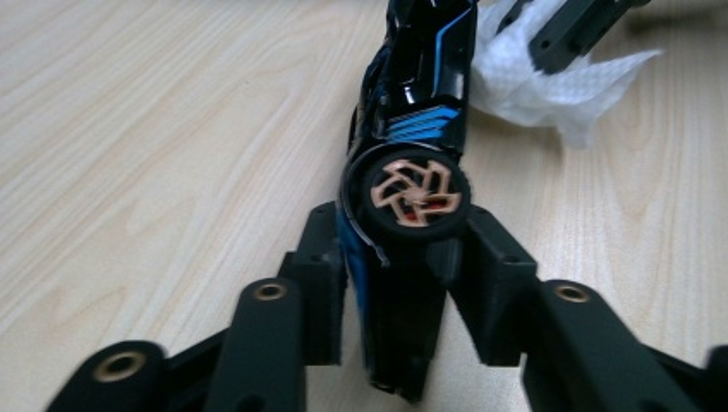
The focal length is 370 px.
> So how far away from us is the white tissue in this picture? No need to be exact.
Around 13 centimeters.
